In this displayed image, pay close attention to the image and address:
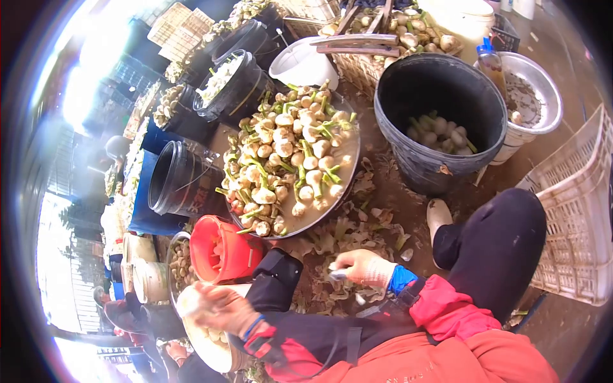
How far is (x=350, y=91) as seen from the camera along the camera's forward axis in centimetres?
87.2

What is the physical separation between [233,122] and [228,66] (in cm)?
31.3

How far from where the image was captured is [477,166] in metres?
0.30

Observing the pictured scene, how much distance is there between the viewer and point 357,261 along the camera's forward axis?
0.37 meters

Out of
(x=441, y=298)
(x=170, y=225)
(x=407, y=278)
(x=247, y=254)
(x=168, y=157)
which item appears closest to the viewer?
(x=441, y=298)

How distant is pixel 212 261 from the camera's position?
0.77 m

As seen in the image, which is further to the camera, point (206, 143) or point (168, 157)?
point (206, 143)

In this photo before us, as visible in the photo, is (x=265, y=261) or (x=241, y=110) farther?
(x=241, y=110)

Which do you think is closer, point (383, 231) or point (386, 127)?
point (386, 127)

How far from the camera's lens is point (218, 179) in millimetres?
935

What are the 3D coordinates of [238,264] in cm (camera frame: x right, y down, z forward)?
(-33.7, 26.3, 69.1)

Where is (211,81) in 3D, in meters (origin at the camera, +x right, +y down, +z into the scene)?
(-0.522, -0.530, 0.686)

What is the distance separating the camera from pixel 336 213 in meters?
0.74

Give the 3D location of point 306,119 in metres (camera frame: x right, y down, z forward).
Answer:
(-0.060, -0.252, 0.609)

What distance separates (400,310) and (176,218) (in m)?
1.38

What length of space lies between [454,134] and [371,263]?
0.44 m

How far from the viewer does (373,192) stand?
27.75 inches

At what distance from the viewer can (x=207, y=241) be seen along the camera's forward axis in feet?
2.50

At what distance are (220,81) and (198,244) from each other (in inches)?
29.81

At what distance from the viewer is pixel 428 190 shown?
0.59 metres

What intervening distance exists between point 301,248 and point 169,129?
1.25 meters

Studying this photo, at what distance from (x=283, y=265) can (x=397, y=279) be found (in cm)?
34.8

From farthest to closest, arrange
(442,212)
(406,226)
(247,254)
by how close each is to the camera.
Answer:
(247,254), (406,226), (442,212)
